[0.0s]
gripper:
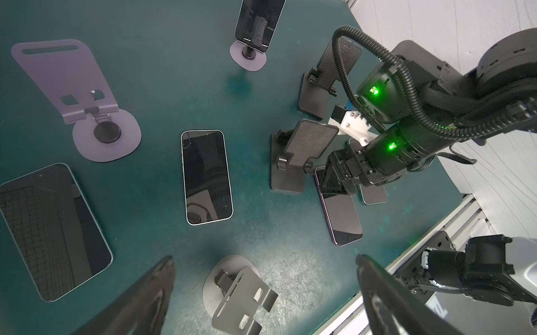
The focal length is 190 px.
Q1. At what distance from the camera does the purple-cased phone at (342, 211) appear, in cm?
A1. approximately 38.6 cm

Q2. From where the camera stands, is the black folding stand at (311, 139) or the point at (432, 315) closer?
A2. the point at (432, 315)

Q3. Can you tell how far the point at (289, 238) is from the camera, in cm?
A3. approximately 33.4 cm

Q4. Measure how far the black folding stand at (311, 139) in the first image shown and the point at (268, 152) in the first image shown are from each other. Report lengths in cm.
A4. approximately 10.5 cm

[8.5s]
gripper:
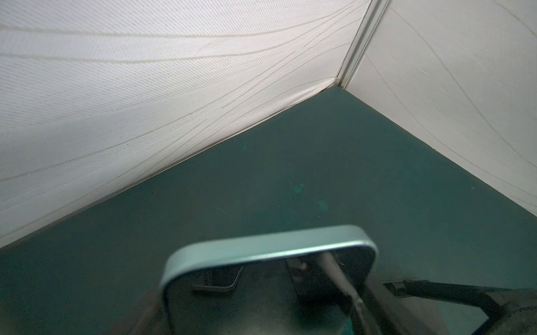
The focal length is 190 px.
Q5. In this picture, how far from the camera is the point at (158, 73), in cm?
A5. approximately 19.5 cm

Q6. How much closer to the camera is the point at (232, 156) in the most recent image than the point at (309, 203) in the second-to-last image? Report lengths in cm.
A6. 6.6 cm

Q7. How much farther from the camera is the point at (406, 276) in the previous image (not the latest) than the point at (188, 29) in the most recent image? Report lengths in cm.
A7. 19.3 cm

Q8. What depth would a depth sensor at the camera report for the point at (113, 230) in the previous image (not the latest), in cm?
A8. approximately 25.8 cm

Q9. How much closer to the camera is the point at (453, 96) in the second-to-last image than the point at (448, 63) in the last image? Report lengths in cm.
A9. 18.3 cm

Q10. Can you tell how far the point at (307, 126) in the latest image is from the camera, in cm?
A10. approximately 37.6 cm

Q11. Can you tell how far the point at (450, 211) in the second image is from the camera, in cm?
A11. approximately 30.4 cm

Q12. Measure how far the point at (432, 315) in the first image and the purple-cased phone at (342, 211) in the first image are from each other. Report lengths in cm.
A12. approximately 34.4 cm

